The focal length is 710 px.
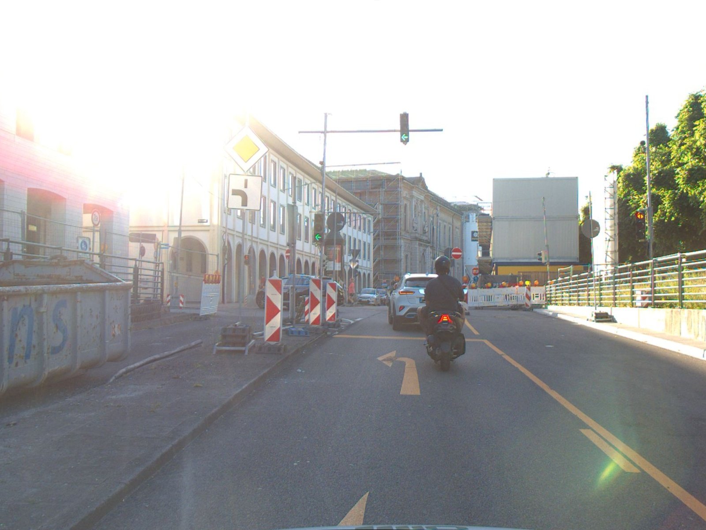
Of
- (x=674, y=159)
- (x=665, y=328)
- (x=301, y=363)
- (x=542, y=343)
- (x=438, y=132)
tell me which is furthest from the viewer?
(x=674, y=159)

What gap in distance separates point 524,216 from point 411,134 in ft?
105

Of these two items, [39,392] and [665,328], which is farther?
[665,328]

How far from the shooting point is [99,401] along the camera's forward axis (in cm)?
747

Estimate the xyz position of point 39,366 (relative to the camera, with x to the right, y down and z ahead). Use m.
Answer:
(-3.36, 1.04, 7.77)

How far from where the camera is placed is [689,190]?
29.5 m

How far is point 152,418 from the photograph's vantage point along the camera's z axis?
6.68 metres

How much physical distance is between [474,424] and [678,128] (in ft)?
110

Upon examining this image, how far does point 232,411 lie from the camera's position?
751 centimetres

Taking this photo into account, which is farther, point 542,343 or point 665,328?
point 665,328

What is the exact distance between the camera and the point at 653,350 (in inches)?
564

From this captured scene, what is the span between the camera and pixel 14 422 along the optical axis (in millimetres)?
7098

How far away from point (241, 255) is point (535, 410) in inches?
1599

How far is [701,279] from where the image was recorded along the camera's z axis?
17.7 metres

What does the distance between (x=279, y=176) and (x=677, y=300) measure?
41.7 metres

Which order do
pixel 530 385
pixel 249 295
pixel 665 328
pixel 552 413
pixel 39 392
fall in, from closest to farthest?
pixel 552 413, pixel 39 392, pixel 530 385, pixel 665 328, pixel 249 295

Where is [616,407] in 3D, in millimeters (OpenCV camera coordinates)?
(3029, 1559, 8124)

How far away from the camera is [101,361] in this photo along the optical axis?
9292 millimetres

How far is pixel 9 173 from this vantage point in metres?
22.3

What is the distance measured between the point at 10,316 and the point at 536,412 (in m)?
5.54

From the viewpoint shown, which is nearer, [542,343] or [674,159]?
[542,343]

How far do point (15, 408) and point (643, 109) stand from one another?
60.2 ft

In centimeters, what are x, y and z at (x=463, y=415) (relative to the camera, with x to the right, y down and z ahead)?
(118, 153, 756)
